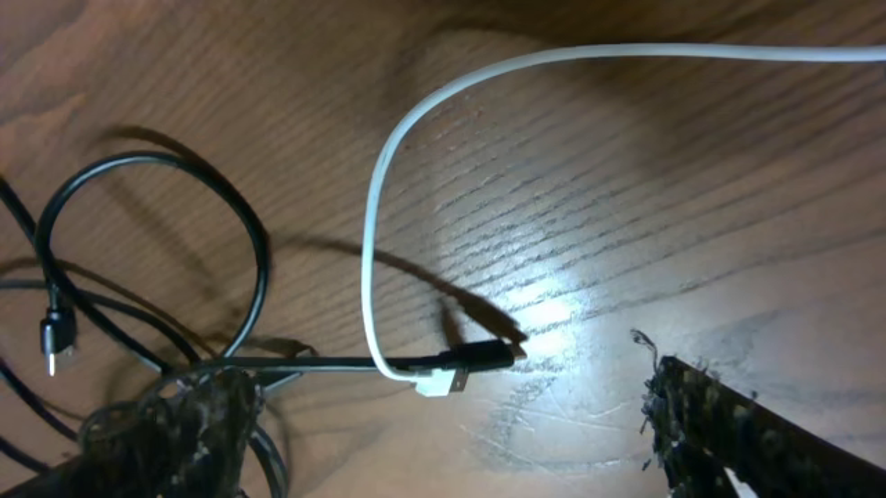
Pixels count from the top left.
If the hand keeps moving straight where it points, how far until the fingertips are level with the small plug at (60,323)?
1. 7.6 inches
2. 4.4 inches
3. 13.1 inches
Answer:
2
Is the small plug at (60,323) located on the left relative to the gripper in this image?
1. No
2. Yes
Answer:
2
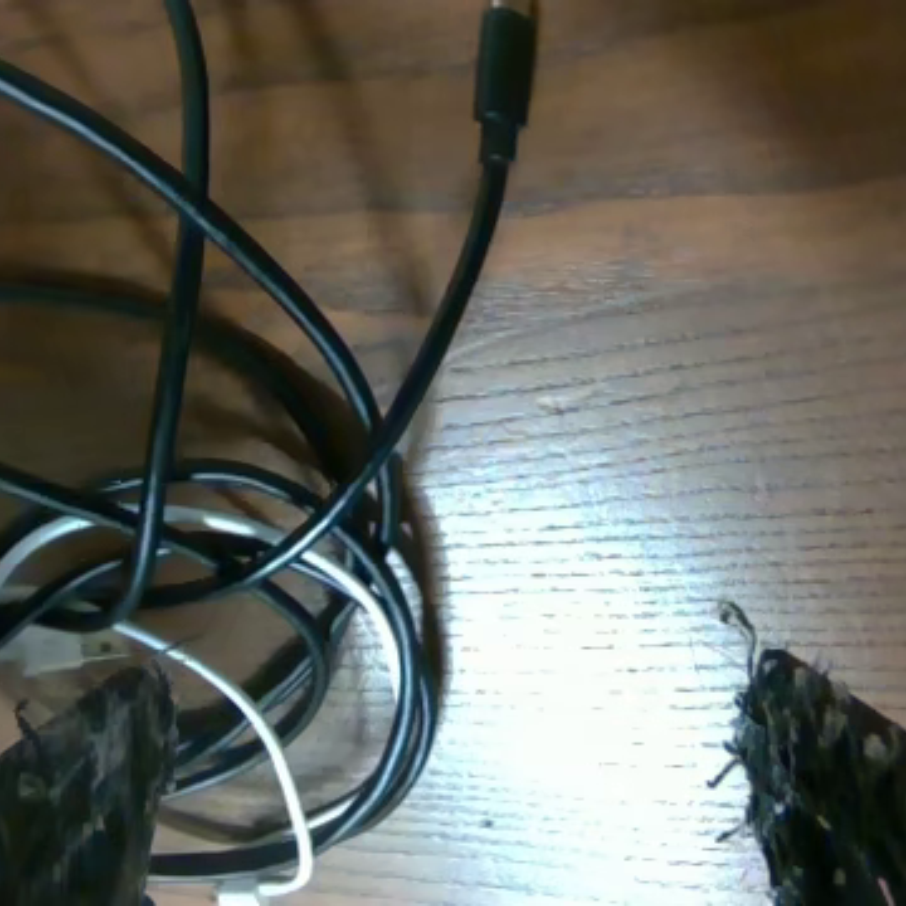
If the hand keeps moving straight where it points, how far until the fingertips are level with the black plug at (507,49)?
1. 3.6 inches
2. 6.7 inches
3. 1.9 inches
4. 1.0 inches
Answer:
1
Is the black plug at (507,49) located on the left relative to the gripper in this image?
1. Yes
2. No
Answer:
2
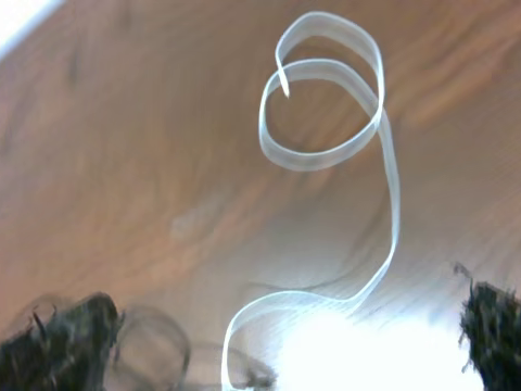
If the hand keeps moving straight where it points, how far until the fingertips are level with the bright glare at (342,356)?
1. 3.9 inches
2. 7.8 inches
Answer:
2
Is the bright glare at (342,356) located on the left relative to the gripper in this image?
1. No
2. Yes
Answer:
1
